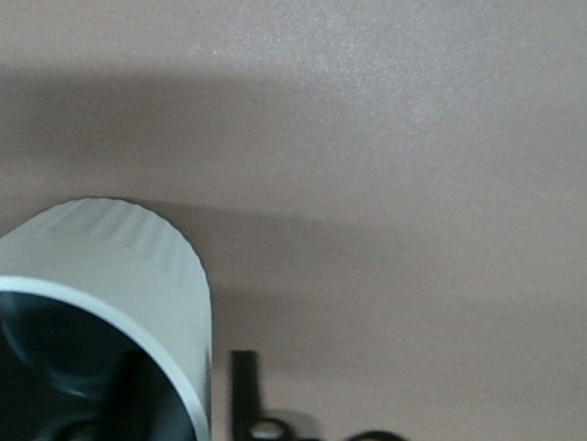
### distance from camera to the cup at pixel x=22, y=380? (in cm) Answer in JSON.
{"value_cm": 20.4}

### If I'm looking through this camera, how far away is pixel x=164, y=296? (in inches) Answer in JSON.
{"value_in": 6.0}

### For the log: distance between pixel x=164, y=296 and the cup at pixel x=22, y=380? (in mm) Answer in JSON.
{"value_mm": 87}

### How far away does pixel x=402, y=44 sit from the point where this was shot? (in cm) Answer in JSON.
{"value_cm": 20.0}

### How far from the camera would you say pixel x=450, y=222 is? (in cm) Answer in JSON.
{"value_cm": 21.6}

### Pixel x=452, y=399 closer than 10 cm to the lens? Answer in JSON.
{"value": false}

